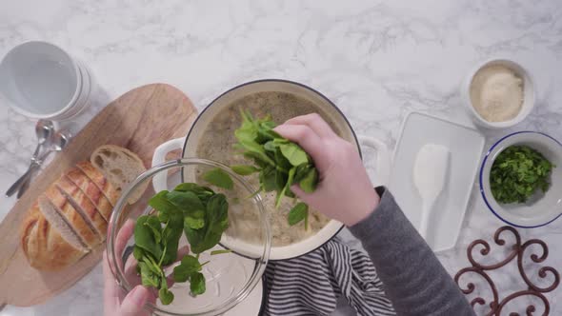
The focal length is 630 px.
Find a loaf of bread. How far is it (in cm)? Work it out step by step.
Position in the image: (76, 210)
Endpoints: (30, 264), (130, 151)
Size in the image = √((130 − 30)² + (264 − 151)²) = 151 px
Actual size ≈ 22.2 cm
Depth = focal length × actual size / size in the image = 630 × 22.2 / 151 = 92.6 cm
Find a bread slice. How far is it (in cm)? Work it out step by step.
Position in the image: (46, 244)
Endpoints: (23, 221), (68, 266)
Size in the image = √((68 − 23)² + (266 − 221)²) = 64 px
Actual size ≈ 9.3 cm
Depth = focal length × actual size / size in the image = 630 × 9.3 / 64 = 91.5 cm
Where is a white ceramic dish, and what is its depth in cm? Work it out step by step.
Position in the image: (455, 177)
Endpoints: (435, 117), (439, 250)
Size in the image = √((439 − 435)² + (250 − 117)²) = 133 px
Actual size ≈ 20.6 cm
Depth = focal length × actual size / size in the image = 630 × 20.6 / 133 = 97.6 cm
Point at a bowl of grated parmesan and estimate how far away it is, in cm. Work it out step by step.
Position in the image: (499, 93)
Endpoints: (461, 94), (533, 92)
Size in the image = √((533 − 461)² + (94 − 92)²) = 72 px
Actual size ≈ 11.0 cm
Depth = focal length × actual size / size in the image = 630 × 11.0 / 72 = 96.2 cm
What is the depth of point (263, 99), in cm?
89.1
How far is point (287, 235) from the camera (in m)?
0.904
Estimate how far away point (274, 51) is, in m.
0.980
